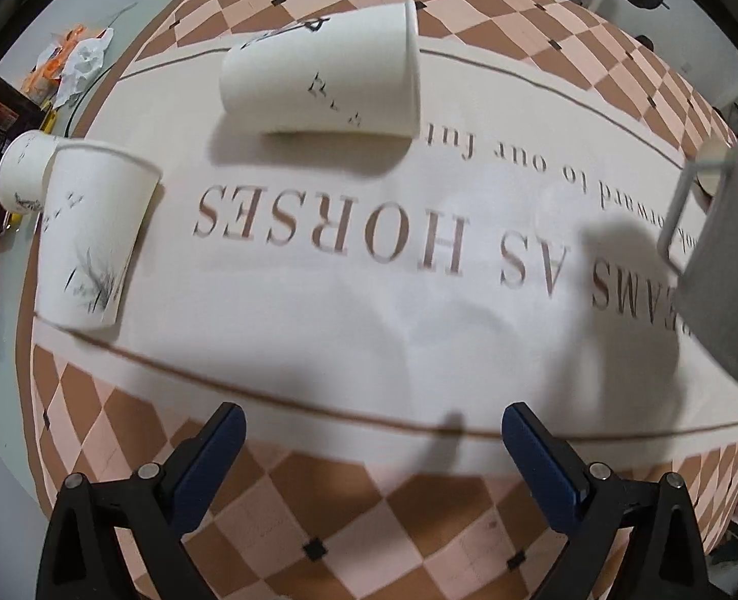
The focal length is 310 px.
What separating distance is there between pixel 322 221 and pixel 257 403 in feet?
0.29

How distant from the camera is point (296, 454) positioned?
12.7 centimetres

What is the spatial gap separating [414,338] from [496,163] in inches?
3.91

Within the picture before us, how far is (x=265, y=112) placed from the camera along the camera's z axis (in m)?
0.11

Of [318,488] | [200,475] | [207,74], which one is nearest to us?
[200,475]

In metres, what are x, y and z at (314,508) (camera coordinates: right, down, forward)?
(-0.027, 0.099, 0.124)

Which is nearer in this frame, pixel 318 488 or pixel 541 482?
pixel 541 482

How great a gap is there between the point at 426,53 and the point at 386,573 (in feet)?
0.99

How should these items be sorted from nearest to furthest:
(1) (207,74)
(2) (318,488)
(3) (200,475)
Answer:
1. (3) (200,475)
2. (2) (318,488)
3. (1) (207,74)

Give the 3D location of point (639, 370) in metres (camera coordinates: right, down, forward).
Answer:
(0.158, 0.039, 0.129)

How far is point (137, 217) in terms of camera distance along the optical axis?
4.80 inches

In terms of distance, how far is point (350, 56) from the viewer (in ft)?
0.30

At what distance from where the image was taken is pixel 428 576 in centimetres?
11.7

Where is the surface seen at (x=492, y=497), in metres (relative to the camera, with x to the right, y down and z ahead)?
(0.061, 0.097, 0.123)

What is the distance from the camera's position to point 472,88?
148mm

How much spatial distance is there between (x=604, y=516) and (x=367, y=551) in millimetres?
122

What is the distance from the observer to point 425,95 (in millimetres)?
147

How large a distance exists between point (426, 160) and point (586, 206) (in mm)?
94

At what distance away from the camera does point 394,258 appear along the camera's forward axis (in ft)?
0.45

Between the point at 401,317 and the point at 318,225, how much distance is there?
56mm

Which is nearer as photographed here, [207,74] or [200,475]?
[200,475]

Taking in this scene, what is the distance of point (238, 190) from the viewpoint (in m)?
0.14

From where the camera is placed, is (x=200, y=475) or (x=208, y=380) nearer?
(x=200, y=475)
